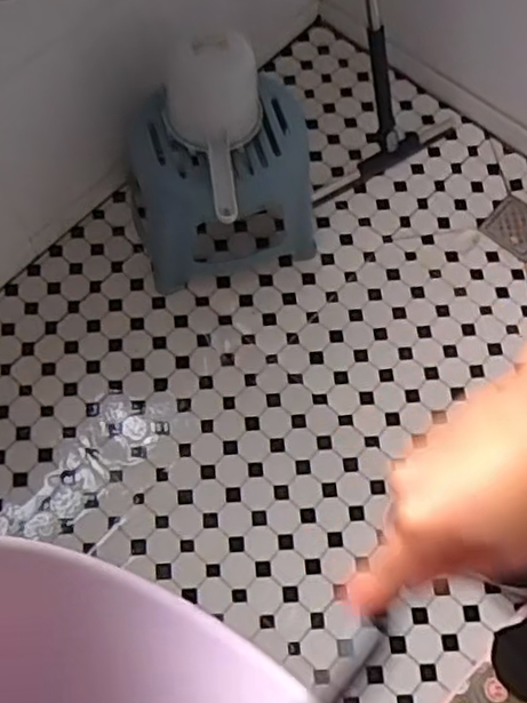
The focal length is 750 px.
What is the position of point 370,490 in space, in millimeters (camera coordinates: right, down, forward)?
(46, 60, 335)

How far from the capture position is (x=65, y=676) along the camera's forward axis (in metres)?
0.370

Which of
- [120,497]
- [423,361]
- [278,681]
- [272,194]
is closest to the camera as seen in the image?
[423,361]

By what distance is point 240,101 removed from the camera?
3.485 ft

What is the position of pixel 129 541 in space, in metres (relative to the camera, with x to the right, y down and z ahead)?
(-0.089, 0.125, 0.500)

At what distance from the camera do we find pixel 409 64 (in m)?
1.400

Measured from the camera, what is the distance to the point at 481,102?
1.376 m

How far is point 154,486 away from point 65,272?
31.99 inches

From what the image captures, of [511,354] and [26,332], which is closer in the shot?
[511,354]

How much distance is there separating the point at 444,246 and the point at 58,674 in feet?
3.561

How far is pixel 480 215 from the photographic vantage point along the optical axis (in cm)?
135.1

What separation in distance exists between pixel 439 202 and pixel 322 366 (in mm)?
1058

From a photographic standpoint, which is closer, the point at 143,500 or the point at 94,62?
the point at 143,500

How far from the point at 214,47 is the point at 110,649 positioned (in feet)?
2.745

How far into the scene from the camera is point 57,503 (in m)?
0.505

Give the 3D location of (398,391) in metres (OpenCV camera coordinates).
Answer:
(0.062, 0.018, 0.356)

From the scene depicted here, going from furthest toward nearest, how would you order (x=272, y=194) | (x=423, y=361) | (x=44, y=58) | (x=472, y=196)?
1. (x=472, y=196)
2. (x=272, y=194)
3. (x=44, y=58)
4. (x=423, y=361)

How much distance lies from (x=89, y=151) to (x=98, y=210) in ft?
0.434

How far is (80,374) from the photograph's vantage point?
1.779 ft

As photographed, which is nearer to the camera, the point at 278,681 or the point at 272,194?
the point at 278,681

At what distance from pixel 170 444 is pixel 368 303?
21.1cm

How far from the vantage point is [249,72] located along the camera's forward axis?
105.9 centimetres

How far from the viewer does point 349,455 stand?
340mm
